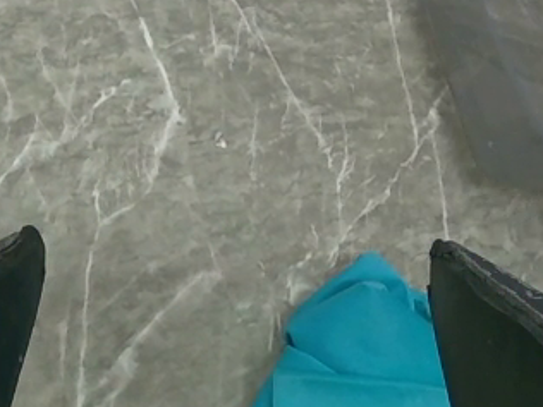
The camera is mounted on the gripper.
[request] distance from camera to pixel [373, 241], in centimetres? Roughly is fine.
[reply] 55 cm
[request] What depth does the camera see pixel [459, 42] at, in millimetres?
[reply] 641 mm
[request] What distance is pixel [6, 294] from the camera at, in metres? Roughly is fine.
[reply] 0.13 m
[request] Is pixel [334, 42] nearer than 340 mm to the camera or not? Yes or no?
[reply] No
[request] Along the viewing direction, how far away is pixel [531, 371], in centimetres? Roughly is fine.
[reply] 9 cm
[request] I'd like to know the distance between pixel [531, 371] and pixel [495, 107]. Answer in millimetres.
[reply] 538 mm
